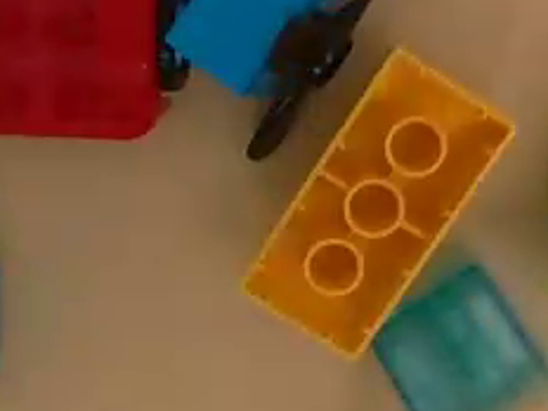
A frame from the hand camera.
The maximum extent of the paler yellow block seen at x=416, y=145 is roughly 6.4 centimeters.
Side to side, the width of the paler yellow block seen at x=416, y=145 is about 3.1 centimeters.
